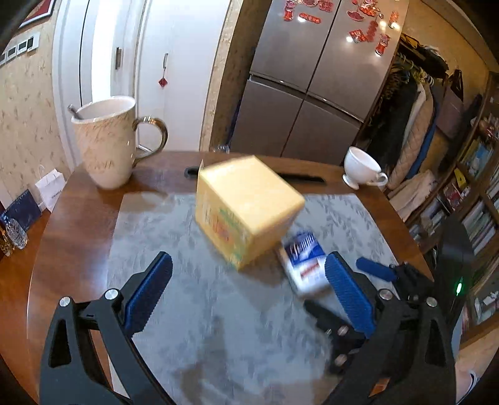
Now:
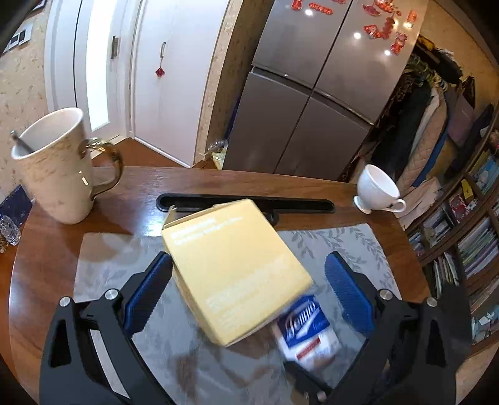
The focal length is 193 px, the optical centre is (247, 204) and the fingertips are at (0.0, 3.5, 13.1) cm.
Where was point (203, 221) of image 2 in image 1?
[228, 164]
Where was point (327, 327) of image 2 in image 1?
[323, 255]
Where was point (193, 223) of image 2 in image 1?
[221, 166]
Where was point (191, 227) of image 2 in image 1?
[221, 169]
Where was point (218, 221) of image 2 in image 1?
[238, 164]
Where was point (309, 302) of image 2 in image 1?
[307, 235]
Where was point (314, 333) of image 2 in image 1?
[314, 256]
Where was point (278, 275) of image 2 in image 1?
[280, 194]
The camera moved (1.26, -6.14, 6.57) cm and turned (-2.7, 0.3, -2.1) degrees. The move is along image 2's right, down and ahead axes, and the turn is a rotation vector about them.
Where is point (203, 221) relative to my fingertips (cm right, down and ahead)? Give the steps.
Match in image 1: (228, 164)
Lens distortion: small
Corrected for the turn = (228, 164) rotated by (2.7, -0.3, 2.1) degrees = (228, 154)
Disparity in y = 154 - 221 = -67 px
Pixels from centre = 154 - 204 = -50 px
Depth = (focal length * move down - pixels from centre * move ahead) / disparity = (193 * (-6.14) - (-50) * 6.57) / (-67) = (-1185.02 - (-328.5)) / (-67) = -856.52 / (-67) = 12.8 cm
Right of the camera = (x - centre x) * depth / focal length = (203 - 247) * 12.8 / 193 = -2.9 cm
Down from the camera = (y - centre y) * depth / focal length = (221 - 204) * 12.8 / 193 = 1.1 cm
From the fingertips = (right, down, depth) - fingertips = (-2.9, 1.1, 12.8) - (0.0, 3.5, 13.1) = (-2.9, -2.4, -0.3) cm
Would closing now pinch that exact spot? no
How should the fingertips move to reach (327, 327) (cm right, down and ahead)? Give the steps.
Match in image 1: (323, 255)
Lens distortion: too large to triangulate
Depth ~ 13.5 cm
Right of the camera ~ 7.1 cm
Down from the camera ~ 11.0 cm
From the fingertips = (right, down, depth) - fingertips = (7.1, 11.0, 13.5) - (0.0, 3.5, 13.1) = (7.1, 7.5, 0.4) cm
Would closing now pinch that exact spot? no
